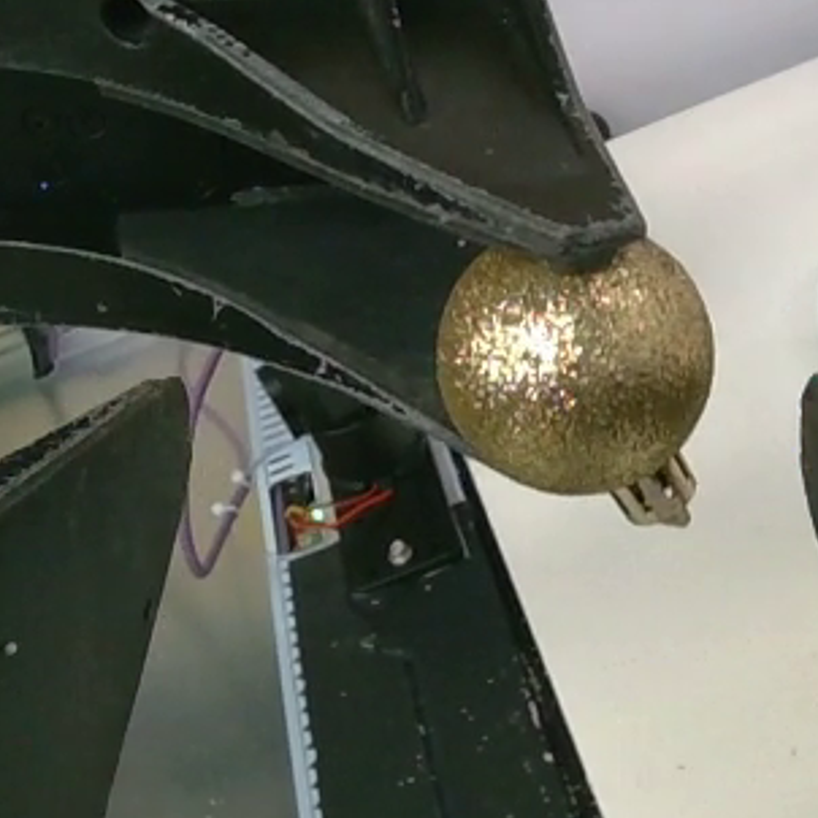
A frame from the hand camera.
Does the gold glitter ball located at x=575, y=375 span more than 7 centimetres in width? no
To sit in the horizontal centre of the image, should the gold glitter ball located at x=575, y=375 move right or left? left
